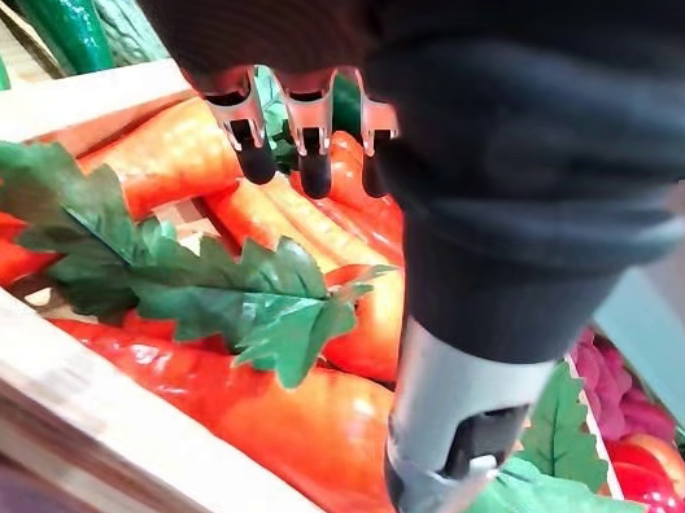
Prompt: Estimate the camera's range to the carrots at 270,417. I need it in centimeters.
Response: 10.4 centimeters

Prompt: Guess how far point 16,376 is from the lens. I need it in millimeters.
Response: 75 millimeters

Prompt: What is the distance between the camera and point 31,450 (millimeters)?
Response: 82 millimeters

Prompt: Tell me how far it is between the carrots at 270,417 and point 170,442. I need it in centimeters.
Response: 2.7 centimeters

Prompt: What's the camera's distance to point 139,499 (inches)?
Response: 3.3 inches

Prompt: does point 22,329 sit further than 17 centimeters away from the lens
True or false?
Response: False

